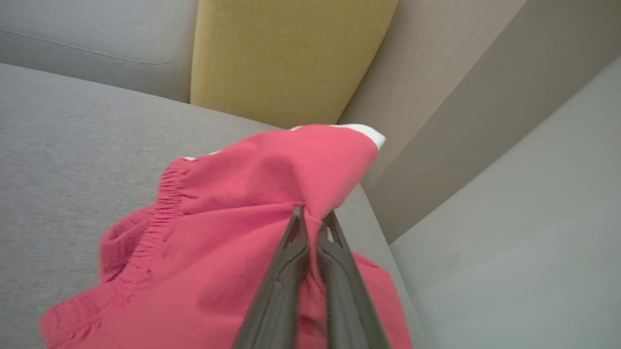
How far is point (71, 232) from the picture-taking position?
17.3cm

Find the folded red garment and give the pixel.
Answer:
(218, 217)

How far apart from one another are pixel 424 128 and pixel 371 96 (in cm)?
14.5

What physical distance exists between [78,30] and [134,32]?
0.09 meters

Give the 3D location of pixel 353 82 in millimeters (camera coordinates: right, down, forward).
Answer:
(82, -212, 451)

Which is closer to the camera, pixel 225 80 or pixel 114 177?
pixel 114 177

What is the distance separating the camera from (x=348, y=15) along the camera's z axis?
0.36 metres

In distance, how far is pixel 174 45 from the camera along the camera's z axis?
0.50 meters

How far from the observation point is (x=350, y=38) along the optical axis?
1.270 ft

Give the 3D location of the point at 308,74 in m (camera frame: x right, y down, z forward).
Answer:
(-0.004, -0.209, 0.416)

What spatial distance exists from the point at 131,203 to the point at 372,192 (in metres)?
0.37

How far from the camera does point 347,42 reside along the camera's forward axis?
0.39 m

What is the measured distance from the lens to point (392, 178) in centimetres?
43.1

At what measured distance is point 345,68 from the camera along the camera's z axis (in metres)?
0.42

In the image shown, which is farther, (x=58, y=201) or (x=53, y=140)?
(x=53, y=140)

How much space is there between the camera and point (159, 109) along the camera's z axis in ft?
1.02

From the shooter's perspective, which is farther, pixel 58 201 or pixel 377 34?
pixel 377 34

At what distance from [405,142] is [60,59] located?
22.58 inches
